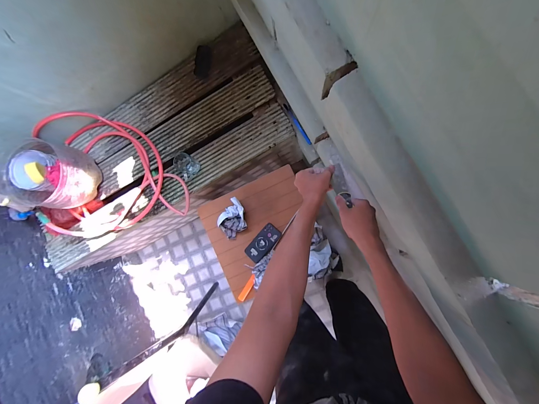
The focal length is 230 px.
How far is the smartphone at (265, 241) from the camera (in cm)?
97.1
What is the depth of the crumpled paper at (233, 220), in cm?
95.7
